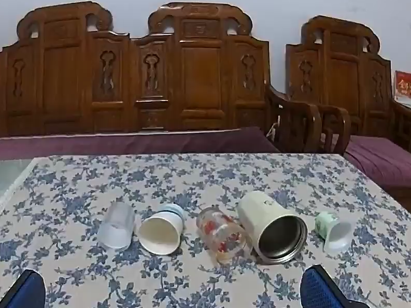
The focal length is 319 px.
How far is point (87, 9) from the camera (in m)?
1.41
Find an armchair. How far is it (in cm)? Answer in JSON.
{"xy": [370, 99], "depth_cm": 154.4}
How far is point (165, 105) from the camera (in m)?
1.54
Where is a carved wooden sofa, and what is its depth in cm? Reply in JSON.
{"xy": [90, 88], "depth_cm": 151.9}
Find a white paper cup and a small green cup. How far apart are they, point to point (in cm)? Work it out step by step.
White paper cup: pixel (161, 228), depth ≈ 51.9 cm
Small green cup: pixel (333, 232), depth ≈ 51.5 cm
Offset across the image ≈ 30.6 cm
Depth offset = 51.9 − 51.5 = 0.4 cm
Total distance = √(offset across the image² + depth offset²) = √(30.6² + 0.4²) = 30.6 cm
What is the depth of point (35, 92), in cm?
150.9
